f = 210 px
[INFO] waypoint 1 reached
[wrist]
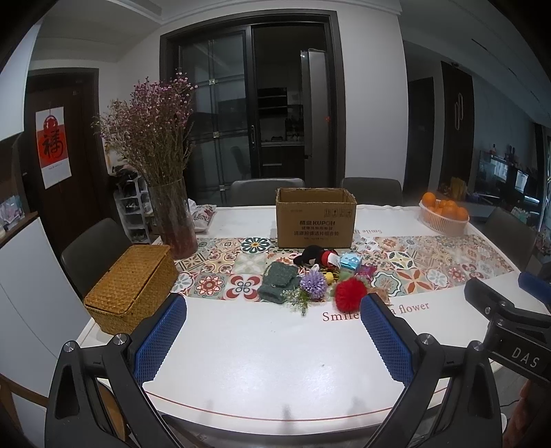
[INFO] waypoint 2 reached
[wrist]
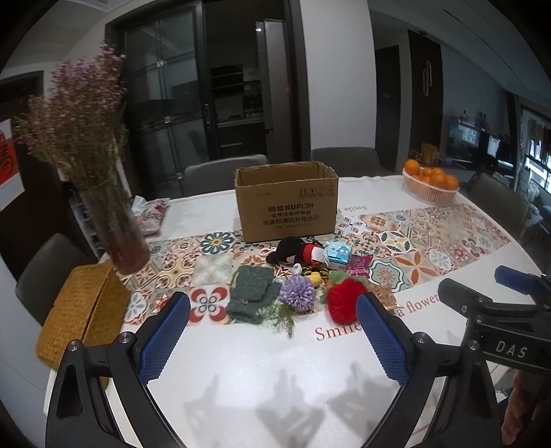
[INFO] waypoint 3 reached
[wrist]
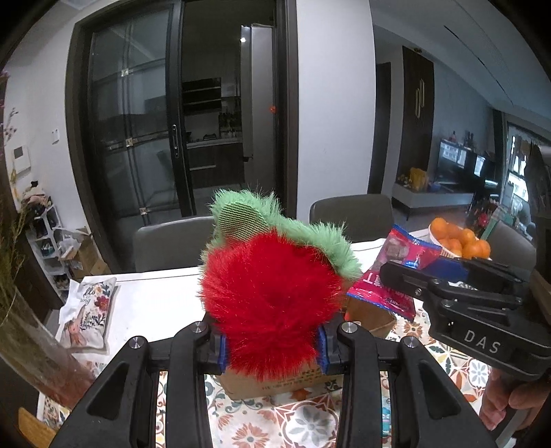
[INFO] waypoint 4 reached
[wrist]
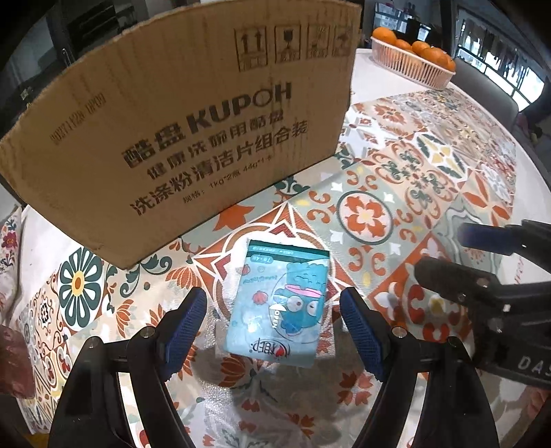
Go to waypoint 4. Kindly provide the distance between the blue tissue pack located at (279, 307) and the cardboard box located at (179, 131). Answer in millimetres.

108 millimeters.

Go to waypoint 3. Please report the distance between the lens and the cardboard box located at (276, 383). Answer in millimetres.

225 millimeters.

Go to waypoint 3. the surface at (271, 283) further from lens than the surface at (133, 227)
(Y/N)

N.

